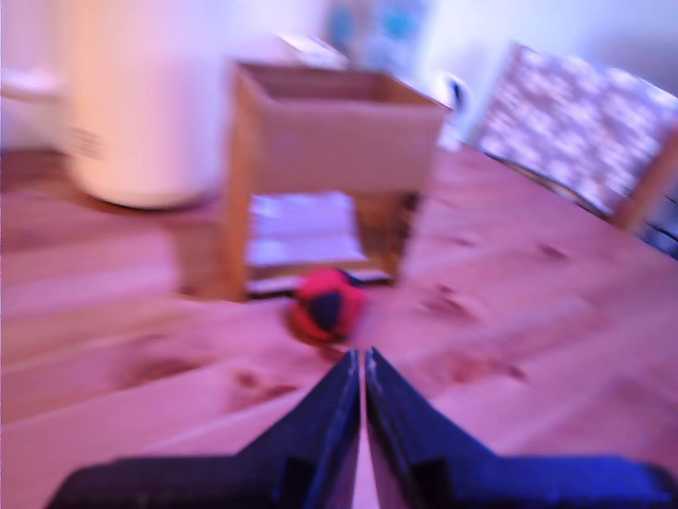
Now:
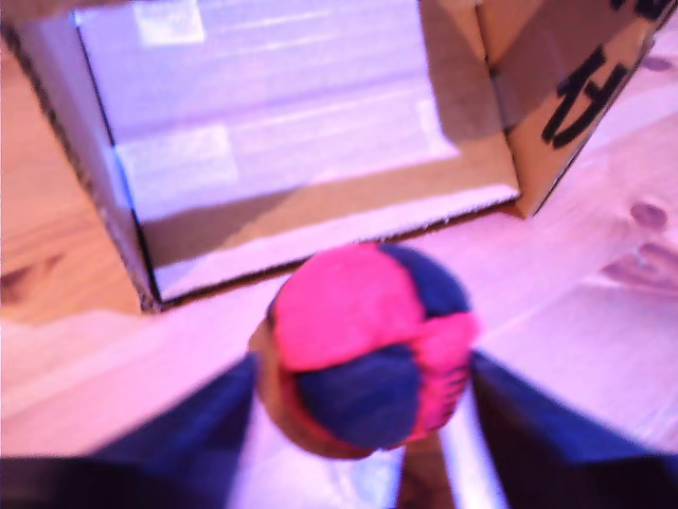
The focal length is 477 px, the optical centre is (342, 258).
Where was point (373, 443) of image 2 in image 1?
[327, 320]
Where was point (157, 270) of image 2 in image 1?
[252, 284]
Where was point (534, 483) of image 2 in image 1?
on the gripper
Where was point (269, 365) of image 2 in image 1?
[290, 318]
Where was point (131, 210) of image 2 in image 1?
[247, 262]
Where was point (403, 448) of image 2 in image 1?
[338, 341]
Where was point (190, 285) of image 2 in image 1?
[262, 292]
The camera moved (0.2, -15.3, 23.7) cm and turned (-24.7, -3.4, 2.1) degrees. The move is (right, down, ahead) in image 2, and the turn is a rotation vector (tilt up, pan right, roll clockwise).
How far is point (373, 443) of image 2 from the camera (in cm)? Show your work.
In image 1: (327, 320)
Lens distortion: small
Corrected for the turn = (327, 320) rotated by (24.7, 3.4, -2.1) degrees = (354, 109)
Disparity in y = 109 - 443 = -334 px
Pixels from centre = 109 - 258 = -149 px
Depth = (focal length * move down - pixels from centre * move ahead) / disparity = (477 * (-15.3) - (-149) * 23.7) / (-334) = (-7298.1 - (-3531.3)) / (-334) = -3766.8 / (-334) = 11.3 cm
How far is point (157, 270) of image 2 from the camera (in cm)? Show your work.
In image 1: (252, 284)
Lens distortion: small
Corrected for the turn = (252, 284) rotated by (24.7, 3.4, -2.1) degrees = (273, 73)
Disparity in y = 73 - 270 = -197 px
Pixels from centre = 73 - 258 = -185 px
Depth = (focal length * move down - pixels from centre * move ahead) / disparity = (477 * (-15.3) - (-185) * 23.7) / (-197) = (-7298.1 - (-4384.5)) / (-197) = -2913.6 / (-197) = 14.8 cm
